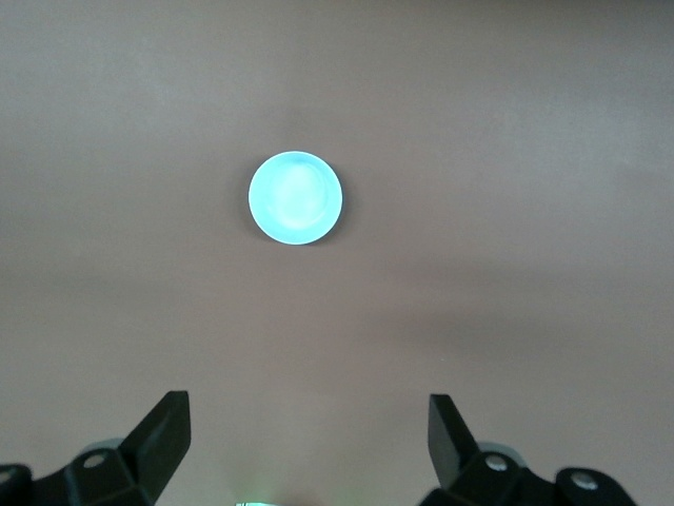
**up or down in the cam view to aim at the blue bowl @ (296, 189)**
Up.

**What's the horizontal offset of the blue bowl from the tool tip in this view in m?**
Left: 0.045 m.

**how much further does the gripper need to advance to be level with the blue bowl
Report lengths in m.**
~0.413 m.

